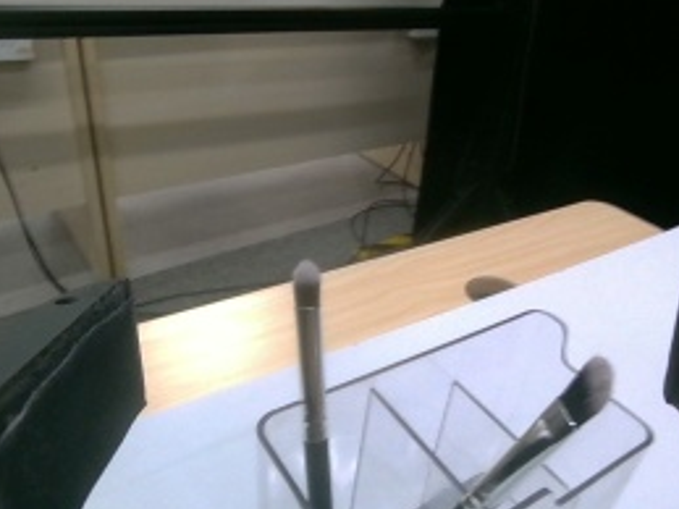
| depth at the spot at pixel 352,142 | 1.7 metres |
| lens-to-spot at pixel 279,148 distance | 1.6 metres |
| the spot at pixel 242,300 camera depth | 0.4 metres |
| larger camera distance the spot at pixel 35,484 or the spot at pixel 559,381 | the spot at pixel 559,381 |
| the spot at pixel 6,258 camera range | 1.4 metres |
| distance the spot at pixel 352,142 to the spot at pixel 6,258 | 1.0 metres |
| depth reading for the spot at pixel 187,116 | 1.4 metres |
